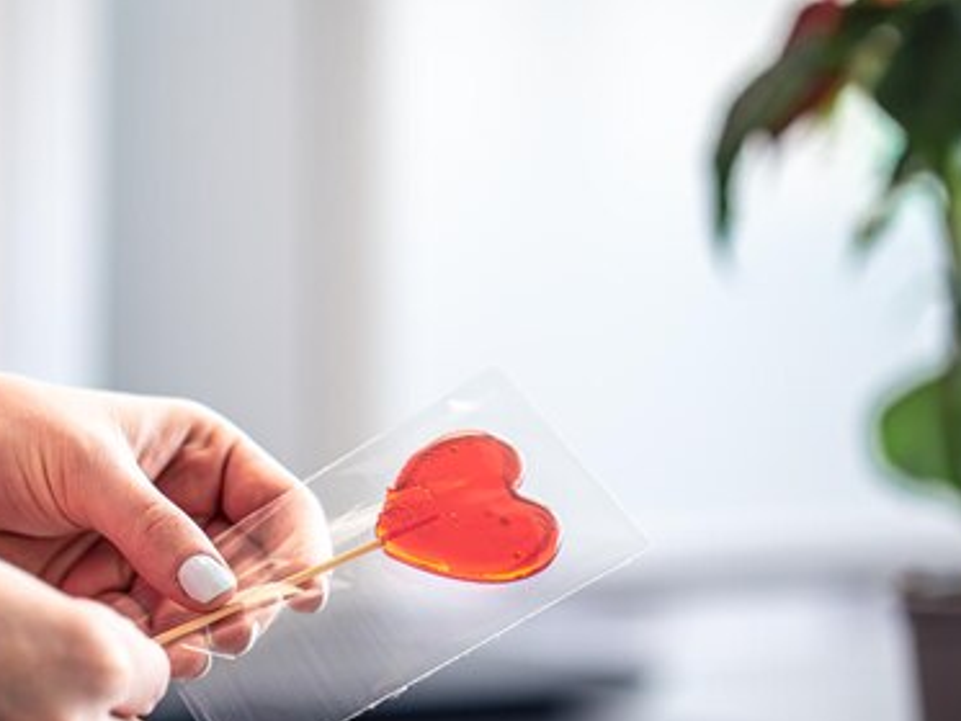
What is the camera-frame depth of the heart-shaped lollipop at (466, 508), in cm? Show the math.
Opposite edges: (374, 526), (560, 526)
Physical span across the line of sight ~ 8.3 cm
Apparent span = 560 - 374 = 186 px
Focal length ~ 2060 px
Depth = focal length * physical span / apparent span = 2060 * 8.3 / 186 = 91.9 cm
